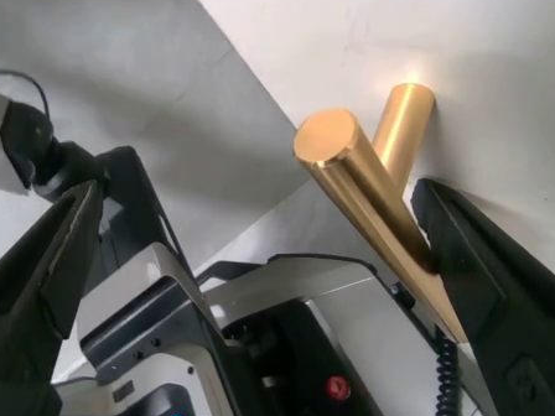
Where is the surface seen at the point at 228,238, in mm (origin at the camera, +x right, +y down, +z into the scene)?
(-125, 76, 1022)

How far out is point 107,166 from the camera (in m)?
0.591

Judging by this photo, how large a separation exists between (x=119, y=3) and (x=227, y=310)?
518 millimetres

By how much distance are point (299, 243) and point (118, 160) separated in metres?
0.438

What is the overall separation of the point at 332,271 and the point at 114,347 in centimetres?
35.6

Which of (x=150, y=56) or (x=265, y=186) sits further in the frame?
(x=265, y=186)

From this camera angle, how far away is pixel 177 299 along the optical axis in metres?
0.446

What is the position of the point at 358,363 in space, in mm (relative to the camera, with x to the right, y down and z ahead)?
(117, 229, 619)

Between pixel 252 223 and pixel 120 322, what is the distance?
58.7cm

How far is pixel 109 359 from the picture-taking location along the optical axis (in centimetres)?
43.8

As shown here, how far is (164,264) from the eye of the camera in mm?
460

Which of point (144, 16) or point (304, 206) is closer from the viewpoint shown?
point (144, 16)

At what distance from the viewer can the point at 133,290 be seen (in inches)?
17.54

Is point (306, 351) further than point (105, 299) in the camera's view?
Yes

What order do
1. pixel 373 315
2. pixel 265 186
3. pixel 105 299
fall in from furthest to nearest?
pixel 265 186
pixel 373 315
pixel 105 299

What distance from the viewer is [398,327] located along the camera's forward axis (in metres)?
0.612

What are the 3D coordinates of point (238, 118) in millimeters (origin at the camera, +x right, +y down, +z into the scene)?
(-75, -170, 764)

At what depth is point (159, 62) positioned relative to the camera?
0.631m

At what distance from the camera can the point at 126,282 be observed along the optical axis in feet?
1.503

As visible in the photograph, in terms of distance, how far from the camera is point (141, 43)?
0.598 meters

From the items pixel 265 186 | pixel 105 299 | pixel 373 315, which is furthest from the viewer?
pixel 265 186

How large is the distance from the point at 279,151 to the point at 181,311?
1.596 feet

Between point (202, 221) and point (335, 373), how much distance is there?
18.70 inches
